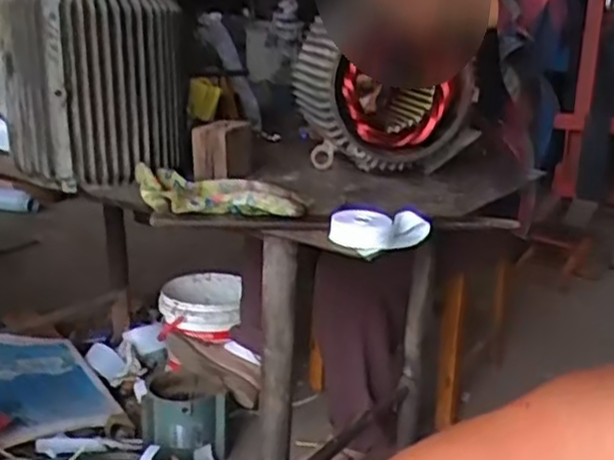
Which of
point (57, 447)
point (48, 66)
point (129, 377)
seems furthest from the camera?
point (129, 377)

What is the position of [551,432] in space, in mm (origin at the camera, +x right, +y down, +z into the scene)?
(118, 97, 345)

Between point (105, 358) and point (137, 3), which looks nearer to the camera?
point (137, 3)

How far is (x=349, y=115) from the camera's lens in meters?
1.211

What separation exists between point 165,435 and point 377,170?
742 millimetres

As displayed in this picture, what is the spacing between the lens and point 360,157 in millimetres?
1230

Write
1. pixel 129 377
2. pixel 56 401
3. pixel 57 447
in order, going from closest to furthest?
1. pixel 57 447
2. pixel 56 401
3. pixel 129 377

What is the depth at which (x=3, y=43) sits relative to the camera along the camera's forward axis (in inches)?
43.39

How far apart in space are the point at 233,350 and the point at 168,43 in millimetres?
734

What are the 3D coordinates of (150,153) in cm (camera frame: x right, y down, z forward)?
(-23.8, -11.7, 114.4)

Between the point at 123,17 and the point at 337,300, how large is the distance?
2.204ft

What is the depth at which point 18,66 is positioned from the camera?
109.0 cm

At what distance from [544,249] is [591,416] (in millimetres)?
2001

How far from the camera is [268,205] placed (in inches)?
37.30

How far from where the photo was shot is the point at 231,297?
2047 millimetres

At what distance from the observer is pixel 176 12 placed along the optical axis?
1150 mm

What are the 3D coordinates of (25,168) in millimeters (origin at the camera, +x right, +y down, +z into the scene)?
(-428, -94, 1152)

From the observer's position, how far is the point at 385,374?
146.4cm

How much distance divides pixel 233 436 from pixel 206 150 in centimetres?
83.6

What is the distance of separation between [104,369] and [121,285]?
0.832 feet

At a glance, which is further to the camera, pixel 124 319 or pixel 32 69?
pixel 124 319

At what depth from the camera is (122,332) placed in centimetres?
205.8

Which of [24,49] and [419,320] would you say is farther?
[419,320]
